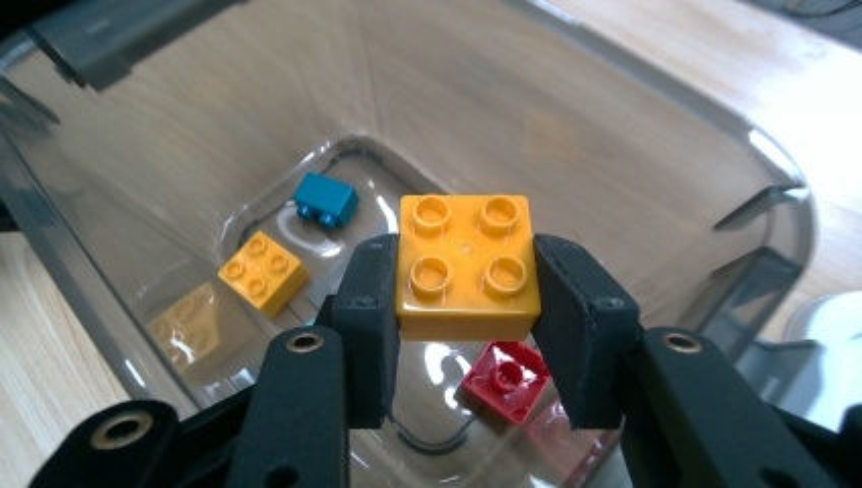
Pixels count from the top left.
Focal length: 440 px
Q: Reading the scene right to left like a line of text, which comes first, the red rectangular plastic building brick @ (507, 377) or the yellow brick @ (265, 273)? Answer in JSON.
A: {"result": "the red rectangular plastic building brick"}
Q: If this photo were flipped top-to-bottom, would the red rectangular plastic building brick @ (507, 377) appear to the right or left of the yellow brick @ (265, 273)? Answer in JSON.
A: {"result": "right"}
